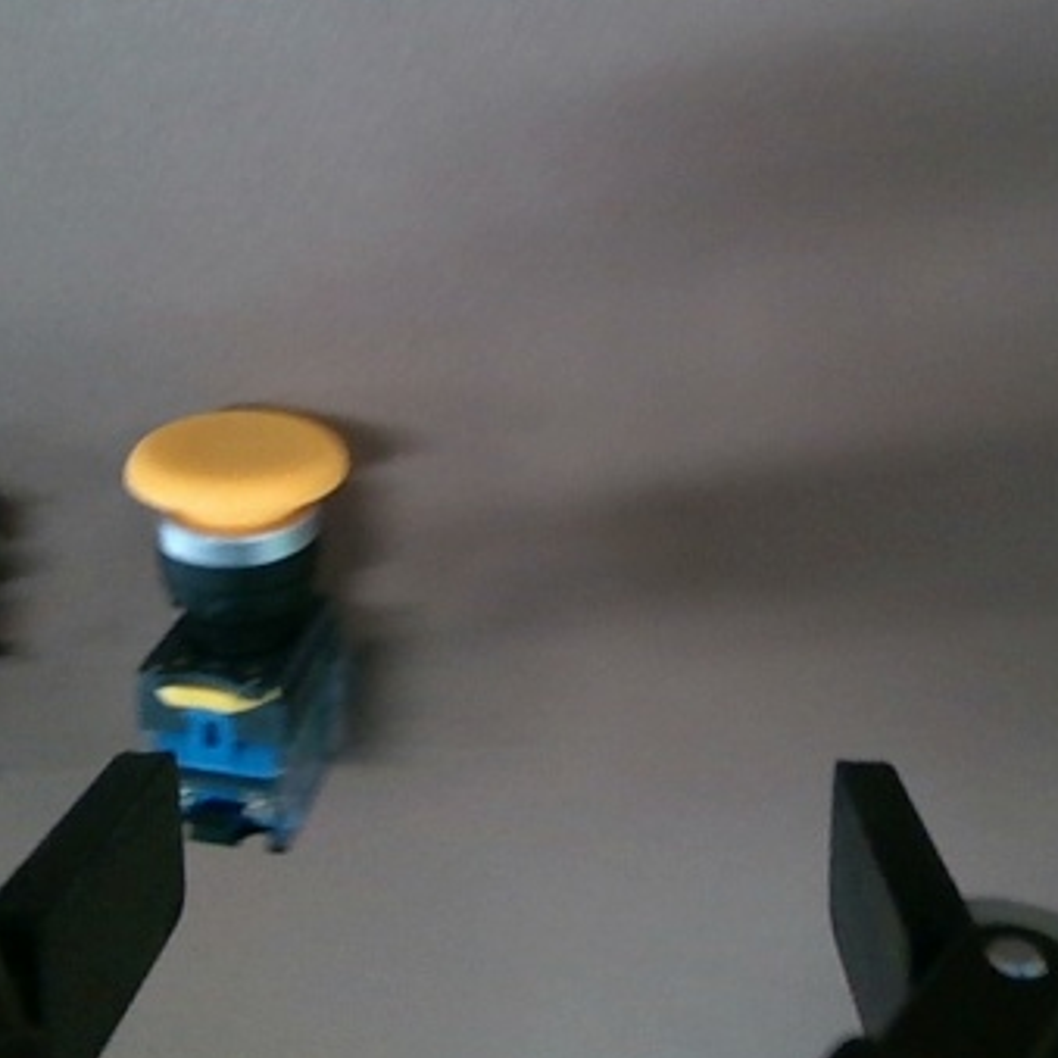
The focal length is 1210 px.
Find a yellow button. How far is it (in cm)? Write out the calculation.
Pixel: (223, 469)
Edge pixels: (126, 472), (347, 472)
Apparent size = 347 − 126 = 221 px
Physical size ≈ 3.9 cm
Depth = focal length × physical size / apparent size = 1210 × 3.9 / 221 = 21.4 cm
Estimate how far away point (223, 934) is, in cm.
27.6
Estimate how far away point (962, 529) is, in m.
0.230
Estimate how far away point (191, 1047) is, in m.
0.287
